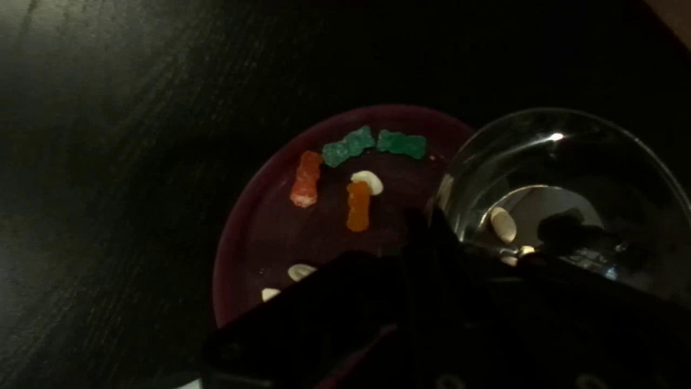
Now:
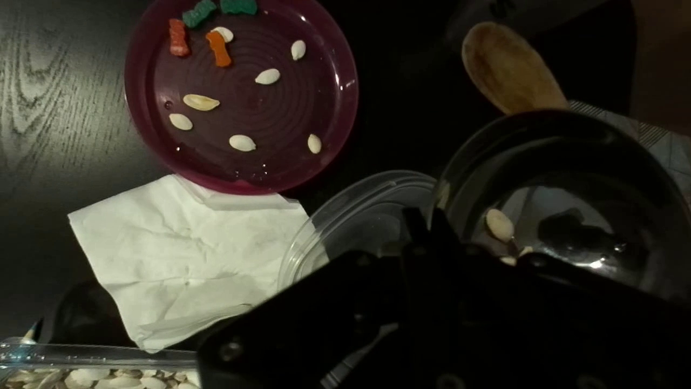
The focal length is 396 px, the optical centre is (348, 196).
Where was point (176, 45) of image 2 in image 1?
[302, 194]
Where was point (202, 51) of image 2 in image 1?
[329, 202]
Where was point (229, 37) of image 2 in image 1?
[377, 189]
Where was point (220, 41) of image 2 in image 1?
[364, 197]
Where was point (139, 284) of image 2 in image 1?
out of view
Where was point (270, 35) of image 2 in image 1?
[426, 190]
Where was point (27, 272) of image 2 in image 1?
out of view
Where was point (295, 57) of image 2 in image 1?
hidden
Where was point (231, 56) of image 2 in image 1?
[371, 217]
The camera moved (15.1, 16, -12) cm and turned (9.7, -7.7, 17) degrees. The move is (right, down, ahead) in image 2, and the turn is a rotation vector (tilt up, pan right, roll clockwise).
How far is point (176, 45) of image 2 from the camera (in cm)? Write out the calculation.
Same point in image 1: (302, 194)
Lens distortion: small
Without the rotation = (302, 194) rotated by (-9.7, 7.7, -17) degrees = (366, 266)
Parallax in y = 266 - 45 = 221 px
Pixels from centre = 266 - 196 = 70 px
Depth = (focal length · move down - pixels from centre · move ahead) / parallax = (396 · 16 - 70 · (-12)) / 221 = (6336 - (-840)) / 221 = 7176 / 221 = 32.5 cm
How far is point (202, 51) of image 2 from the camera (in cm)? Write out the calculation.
Same point in image 1: (329, 202)
Lens distortion: small
Without the rotation = (329, 202) rotated by (-9.7, 7.7, -17) degrees = (395, 267)
Parallax in y = 267 - 51 = 216 px
Pixels from centre = 267 - 196 = 71 px
Depth = (focal length · move down - pixels from centre · move ahead) / parallax = (396 · 16 - 71 · (-12)) / 216 = (6336 - (-852)) / 216 = 7188 / 216 = 33.3 cm
